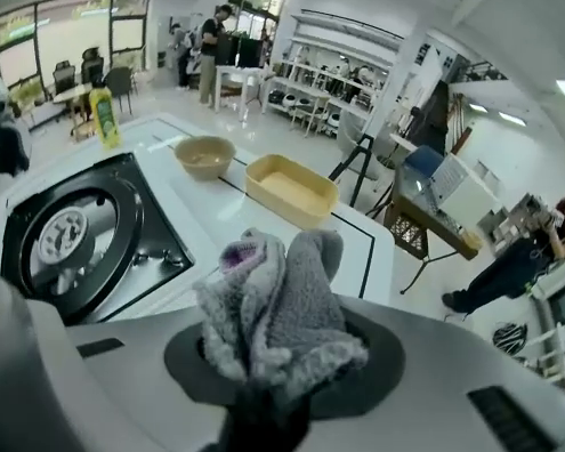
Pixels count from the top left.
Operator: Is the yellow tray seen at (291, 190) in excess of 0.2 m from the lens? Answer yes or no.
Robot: Yes.
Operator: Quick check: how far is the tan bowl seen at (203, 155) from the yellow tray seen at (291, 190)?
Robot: About 0.20 m.
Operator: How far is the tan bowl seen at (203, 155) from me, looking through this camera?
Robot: About 0.33 m.
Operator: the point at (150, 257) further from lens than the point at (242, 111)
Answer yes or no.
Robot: No.
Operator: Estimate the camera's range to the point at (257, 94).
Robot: About 3.13 m.
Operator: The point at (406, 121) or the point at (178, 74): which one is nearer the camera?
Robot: The point at (178, 74).
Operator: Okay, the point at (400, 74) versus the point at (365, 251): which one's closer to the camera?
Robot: The point at (365, 251).
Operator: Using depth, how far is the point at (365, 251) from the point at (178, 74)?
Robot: About 5.42 m.
